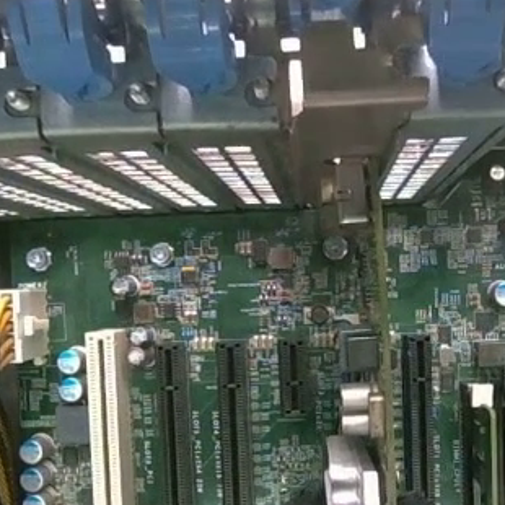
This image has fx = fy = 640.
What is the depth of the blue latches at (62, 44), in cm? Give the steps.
Real size ≈ 1.2 cm
Edge pixels: (18, 58), (99, 34)
Size in pixels = √((99 − 18)² + (58 − 34)²) = 84 px
Distance = focal length × real size / size in pixels = 640 × 1.2 / 84 = 9.1 cm
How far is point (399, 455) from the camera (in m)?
0.216
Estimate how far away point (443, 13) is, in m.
0.094
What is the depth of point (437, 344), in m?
0.217
